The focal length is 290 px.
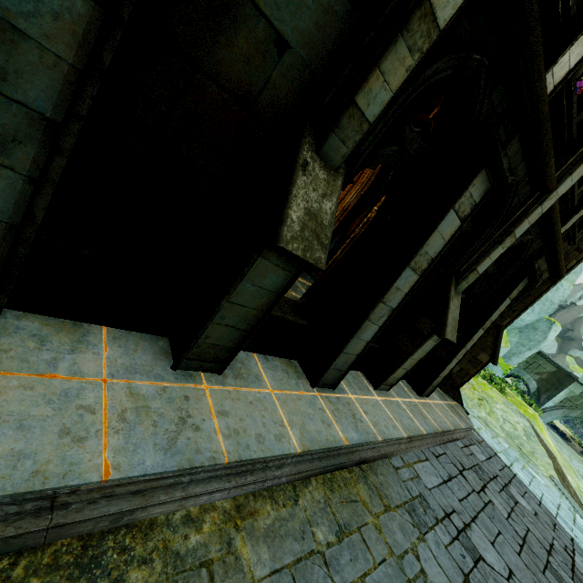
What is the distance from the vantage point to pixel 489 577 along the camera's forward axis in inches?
183

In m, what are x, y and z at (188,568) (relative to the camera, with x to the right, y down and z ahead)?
(-0.83, 2.23, 2.34)

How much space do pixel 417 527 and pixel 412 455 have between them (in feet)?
5.93

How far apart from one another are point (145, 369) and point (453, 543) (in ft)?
18.2

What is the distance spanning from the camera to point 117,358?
10.2 ft

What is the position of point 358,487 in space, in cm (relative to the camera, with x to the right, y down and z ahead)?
(100, 293, 435)

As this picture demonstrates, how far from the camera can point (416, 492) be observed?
5.23m

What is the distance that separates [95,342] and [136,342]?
1.42 feet

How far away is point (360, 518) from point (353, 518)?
134mm

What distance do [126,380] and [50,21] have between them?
9.12 feet

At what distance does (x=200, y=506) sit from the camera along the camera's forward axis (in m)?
2.76

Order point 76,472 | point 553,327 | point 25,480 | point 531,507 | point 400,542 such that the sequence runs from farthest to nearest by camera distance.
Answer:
point 553,327, point 531,507, point 400,542, point 76,472, point 25,480

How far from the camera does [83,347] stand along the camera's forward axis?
2955mm

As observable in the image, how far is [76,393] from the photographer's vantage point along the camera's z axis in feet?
8.41

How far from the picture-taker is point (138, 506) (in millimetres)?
2391

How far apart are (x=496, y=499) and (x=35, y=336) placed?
9.79 metres

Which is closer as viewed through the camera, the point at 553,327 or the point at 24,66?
the point at 24,66

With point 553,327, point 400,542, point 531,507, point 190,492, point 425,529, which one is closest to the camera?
point 190,492

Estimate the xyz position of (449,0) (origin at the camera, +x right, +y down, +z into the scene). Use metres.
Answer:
(1.46, -2.70, 2.70)

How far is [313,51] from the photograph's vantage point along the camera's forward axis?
2717 millimetres

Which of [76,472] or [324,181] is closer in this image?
[76,472]

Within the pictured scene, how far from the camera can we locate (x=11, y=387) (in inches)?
90.0

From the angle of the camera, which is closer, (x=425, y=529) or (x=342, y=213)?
(x=425, y=529)
